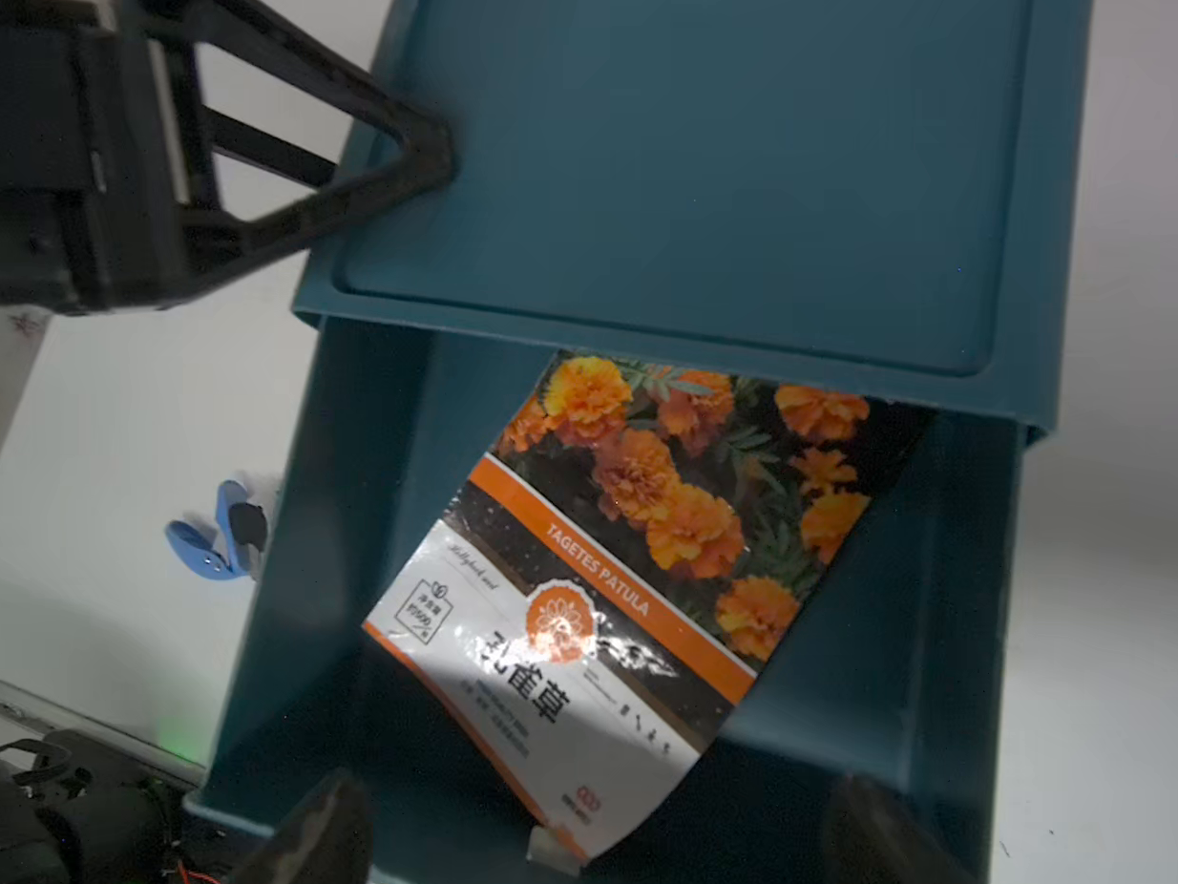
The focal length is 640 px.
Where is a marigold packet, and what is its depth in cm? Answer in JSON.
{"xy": [589, 608], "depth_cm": 20.4}
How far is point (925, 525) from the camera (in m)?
0.195
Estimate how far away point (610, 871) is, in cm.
18.4
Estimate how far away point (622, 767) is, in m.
0.188
